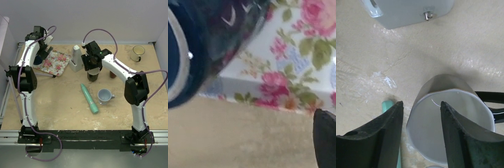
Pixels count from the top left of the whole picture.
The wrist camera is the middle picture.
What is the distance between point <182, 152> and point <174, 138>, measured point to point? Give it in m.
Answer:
0.015 m
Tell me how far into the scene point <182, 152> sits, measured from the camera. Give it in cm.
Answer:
33.0 cm
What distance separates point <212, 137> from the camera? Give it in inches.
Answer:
12.1 in
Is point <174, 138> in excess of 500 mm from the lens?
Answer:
no
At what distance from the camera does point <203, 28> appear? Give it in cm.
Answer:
15.8 cm
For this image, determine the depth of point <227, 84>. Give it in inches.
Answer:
10.4 in
